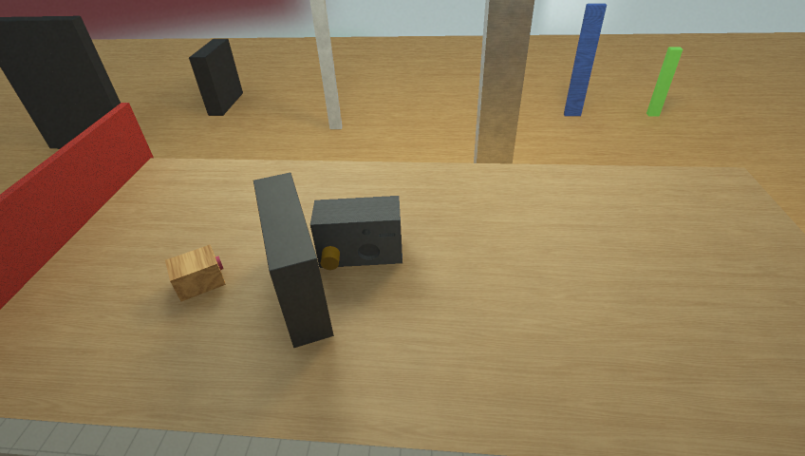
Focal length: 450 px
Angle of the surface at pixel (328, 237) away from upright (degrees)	0
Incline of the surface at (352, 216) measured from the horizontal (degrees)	0
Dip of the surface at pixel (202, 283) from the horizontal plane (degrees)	90
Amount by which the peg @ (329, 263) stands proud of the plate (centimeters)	2.9
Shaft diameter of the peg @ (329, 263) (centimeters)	3.3
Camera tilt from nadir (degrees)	50
